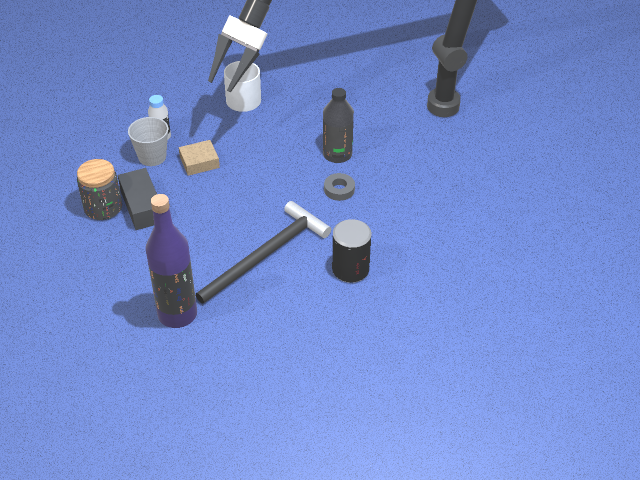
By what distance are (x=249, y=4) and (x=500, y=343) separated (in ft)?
2.753

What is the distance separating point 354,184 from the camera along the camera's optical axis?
7.000 ft

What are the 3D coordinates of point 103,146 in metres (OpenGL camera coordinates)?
(-0.486, 0.210, -2.243)

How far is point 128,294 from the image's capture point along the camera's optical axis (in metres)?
1.945

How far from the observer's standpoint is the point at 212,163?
2.178m

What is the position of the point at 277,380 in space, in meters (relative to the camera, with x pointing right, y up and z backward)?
(-0.077, -0.254, -1.807)

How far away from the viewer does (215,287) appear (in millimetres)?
1928

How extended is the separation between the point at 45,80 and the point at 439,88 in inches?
37.15

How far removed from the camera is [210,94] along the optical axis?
237.3 centimetres

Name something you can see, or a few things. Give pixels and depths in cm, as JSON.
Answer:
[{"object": "box", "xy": [199, 157], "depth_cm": 217.5}]

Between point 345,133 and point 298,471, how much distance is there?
2.569 ft

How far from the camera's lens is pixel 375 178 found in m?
2.175

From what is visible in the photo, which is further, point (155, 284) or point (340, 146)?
point (340, 146)

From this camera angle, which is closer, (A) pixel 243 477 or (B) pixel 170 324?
(A) pixel 243 477

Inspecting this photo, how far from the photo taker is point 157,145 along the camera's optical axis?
7.053ft

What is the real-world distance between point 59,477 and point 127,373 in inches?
9.02

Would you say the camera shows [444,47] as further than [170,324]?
Yes

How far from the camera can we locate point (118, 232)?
2060 mm
